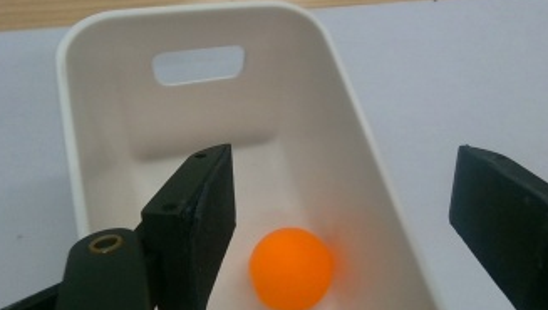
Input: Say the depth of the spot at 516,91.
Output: About 28.5 cm.
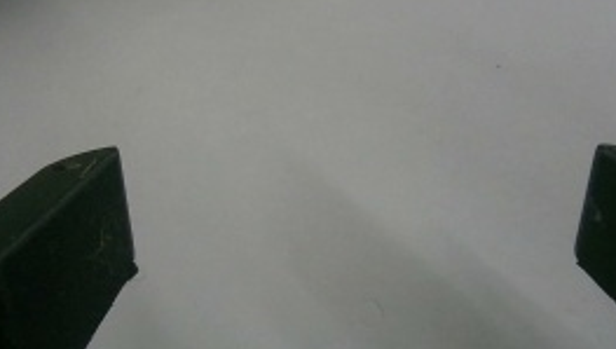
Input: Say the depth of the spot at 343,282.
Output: About 14.0 cm.
